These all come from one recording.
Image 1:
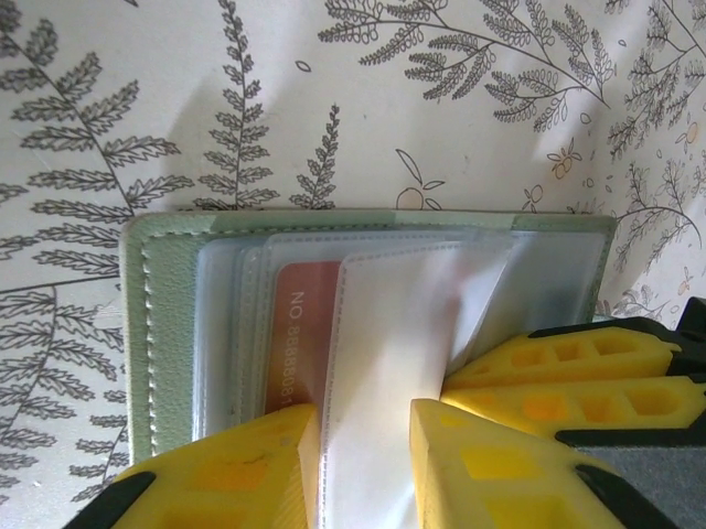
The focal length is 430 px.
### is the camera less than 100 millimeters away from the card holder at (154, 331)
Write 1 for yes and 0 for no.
1

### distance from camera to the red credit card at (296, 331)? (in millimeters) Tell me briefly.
Roughly 89 millimeters from the viewpoint.

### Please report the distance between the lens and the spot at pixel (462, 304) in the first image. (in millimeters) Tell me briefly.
Somewhere near 121 millimeters.

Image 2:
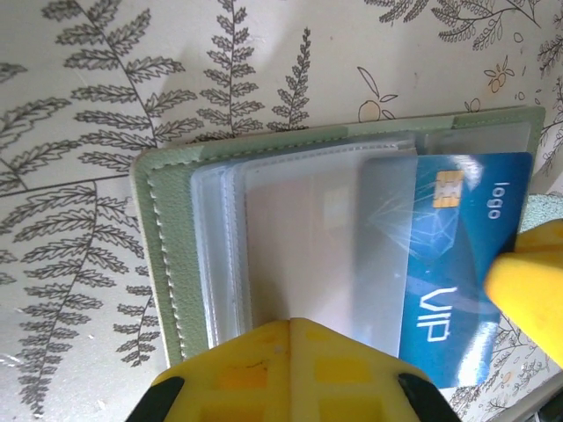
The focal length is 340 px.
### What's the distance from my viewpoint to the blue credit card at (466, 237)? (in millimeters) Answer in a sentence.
Its depth is about 105 millimeters.

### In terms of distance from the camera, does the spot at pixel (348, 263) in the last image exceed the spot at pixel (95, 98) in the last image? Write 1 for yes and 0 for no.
1

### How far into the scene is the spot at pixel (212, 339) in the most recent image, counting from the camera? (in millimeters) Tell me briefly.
About 91 millimeters from the camera.

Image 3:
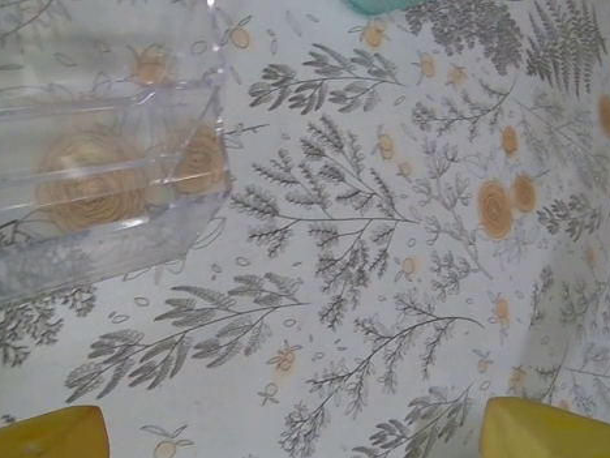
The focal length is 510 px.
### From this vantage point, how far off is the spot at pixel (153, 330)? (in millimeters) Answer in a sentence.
It's roughly 192 millimeters from the lens.

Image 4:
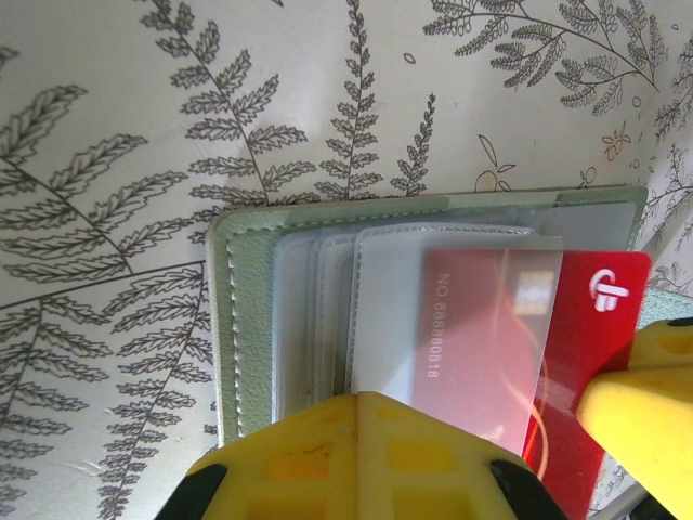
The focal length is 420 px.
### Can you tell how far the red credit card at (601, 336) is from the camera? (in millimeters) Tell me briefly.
106 millimeters from the camera.

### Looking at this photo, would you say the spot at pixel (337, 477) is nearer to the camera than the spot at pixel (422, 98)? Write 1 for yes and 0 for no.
1

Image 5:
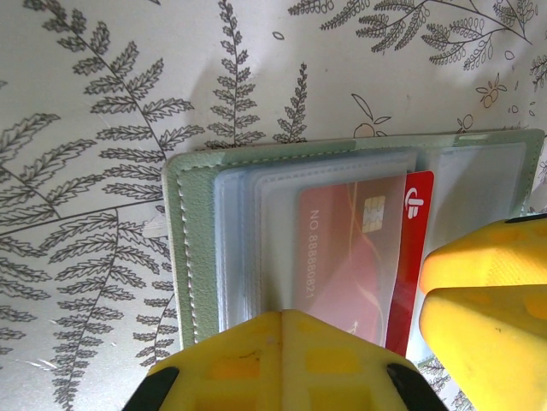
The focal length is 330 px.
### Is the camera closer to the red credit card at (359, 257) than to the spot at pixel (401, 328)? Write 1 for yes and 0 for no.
1

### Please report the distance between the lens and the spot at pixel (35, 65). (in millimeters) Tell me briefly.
64 millimeters from the camera.

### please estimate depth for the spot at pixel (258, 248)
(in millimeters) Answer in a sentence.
The camera is 86 millimeters from the spot at pixel (258, 248).

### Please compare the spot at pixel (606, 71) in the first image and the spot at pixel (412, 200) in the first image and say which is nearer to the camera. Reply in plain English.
Going with the spot at pixel (412, 200) in the first image.

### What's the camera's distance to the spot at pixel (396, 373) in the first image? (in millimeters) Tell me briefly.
Looks like 110 millimeters.

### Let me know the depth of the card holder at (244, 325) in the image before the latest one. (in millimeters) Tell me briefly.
Looks like 83 millimeters.

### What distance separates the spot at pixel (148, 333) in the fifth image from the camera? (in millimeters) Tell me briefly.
Roughly 91 millimeters from the viewpoint.

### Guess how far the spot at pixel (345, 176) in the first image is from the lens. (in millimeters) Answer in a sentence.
Its depth is about 94 millimeters.

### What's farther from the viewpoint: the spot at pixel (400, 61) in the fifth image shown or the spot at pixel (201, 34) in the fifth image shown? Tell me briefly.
the spot at pixel (400, 61) in the fifth image shown

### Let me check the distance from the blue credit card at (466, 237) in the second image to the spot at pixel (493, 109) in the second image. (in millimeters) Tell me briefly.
Looks like 60 millimeters.

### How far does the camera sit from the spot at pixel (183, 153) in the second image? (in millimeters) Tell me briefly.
75 millimeters, roughly.

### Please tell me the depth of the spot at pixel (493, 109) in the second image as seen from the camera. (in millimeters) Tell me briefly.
132 millimeters, roughly.

